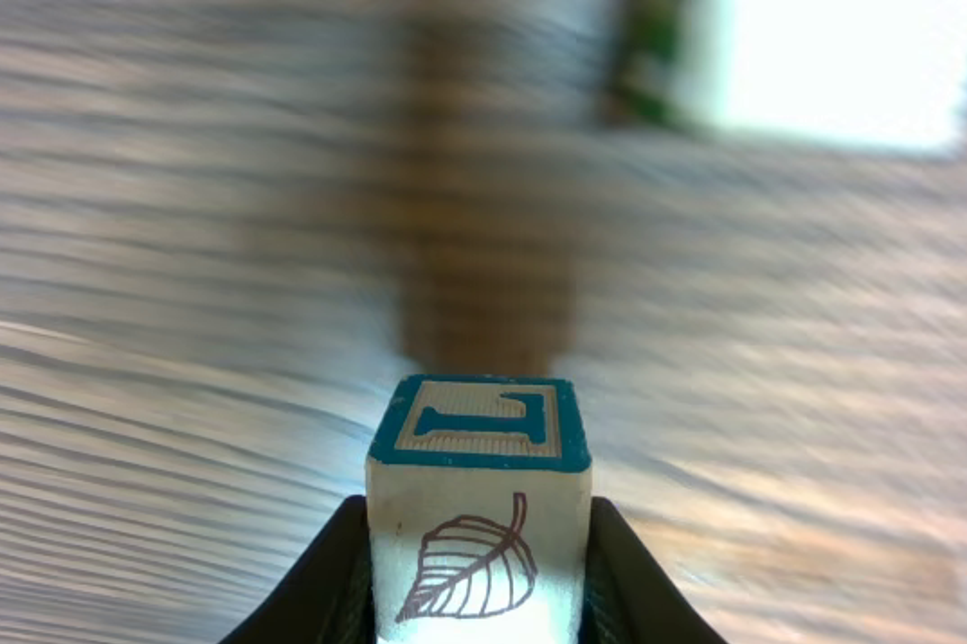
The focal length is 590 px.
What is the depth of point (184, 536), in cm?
13.7
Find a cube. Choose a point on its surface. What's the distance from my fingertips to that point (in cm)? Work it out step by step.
Where the fingertips would meet: at (456, 532), depth ≈ 9.5 cm
Cube: at (479, 452), depth ≈ 8.3 cm
Ahead = object depth − fingertip depth = 8.3 − 9.5 = -1.2 cm
Right of the fingertips ≈ 0.3 cm
Down from the fingertips ≈ -1.6 cm
Total distance = √(ahead² + right² + down²) = √((-1.2)² + 0.3² + (-1.6)²) = 2.0 cm
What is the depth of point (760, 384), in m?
0.119
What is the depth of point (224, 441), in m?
0.126
